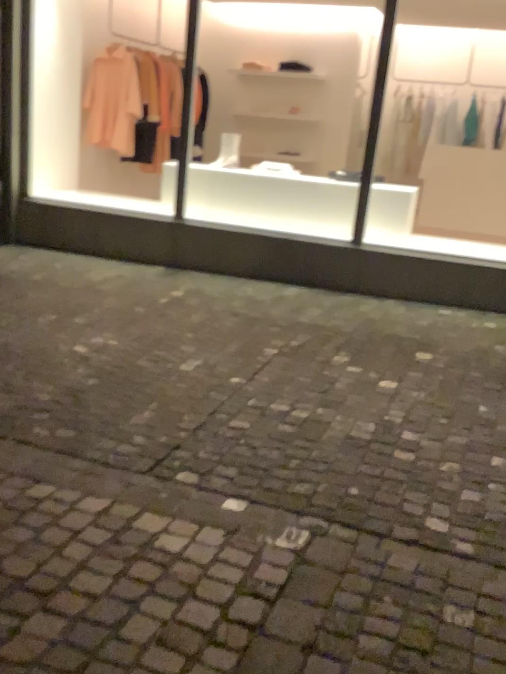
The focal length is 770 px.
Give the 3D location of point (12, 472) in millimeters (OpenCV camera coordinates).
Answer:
(-916, 519, 2881)

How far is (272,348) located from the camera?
4.57 metres

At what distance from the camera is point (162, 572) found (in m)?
2.34

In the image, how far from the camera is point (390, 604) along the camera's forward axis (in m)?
2.30

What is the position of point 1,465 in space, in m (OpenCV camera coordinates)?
(-0.97, 0.50, 2.93)

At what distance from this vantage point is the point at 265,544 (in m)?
2.57

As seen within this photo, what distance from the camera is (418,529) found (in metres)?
2.75

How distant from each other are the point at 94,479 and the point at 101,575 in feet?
2.15

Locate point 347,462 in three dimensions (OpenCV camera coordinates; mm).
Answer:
(394, 525, 3231)

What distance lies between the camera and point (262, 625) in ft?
7.03

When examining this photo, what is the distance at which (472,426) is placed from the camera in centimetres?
369

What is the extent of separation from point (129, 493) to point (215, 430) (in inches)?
27.7

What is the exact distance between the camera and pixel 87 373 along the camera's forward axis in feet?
13.0

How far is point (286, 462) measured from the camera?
319 centimetres
